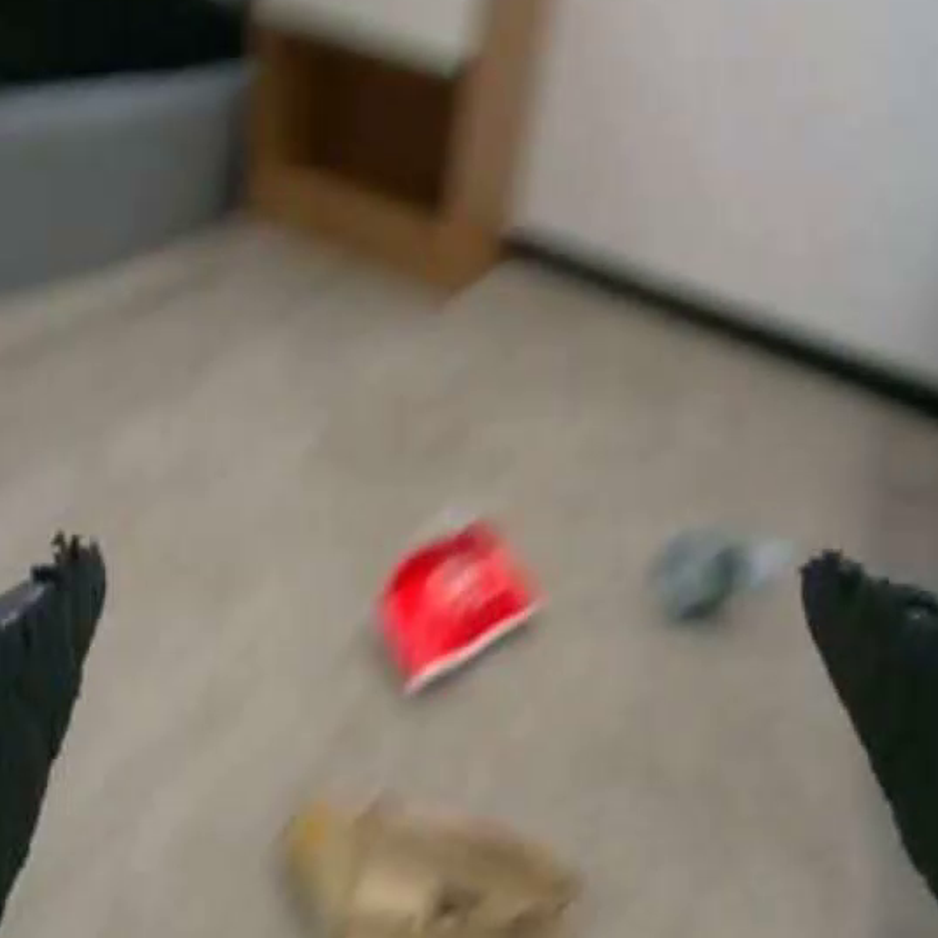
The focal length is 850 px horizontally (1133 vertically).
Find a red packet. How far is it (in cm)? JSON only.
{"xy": [454, 600], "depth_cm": 76.4}
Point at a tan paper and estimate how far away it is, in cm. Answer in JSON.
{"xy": [439, 900], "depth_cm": 54.7}
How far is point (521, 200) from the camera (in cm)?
162.6
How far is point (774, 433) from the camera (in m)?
1.286
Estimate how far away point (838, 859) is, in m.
0.690
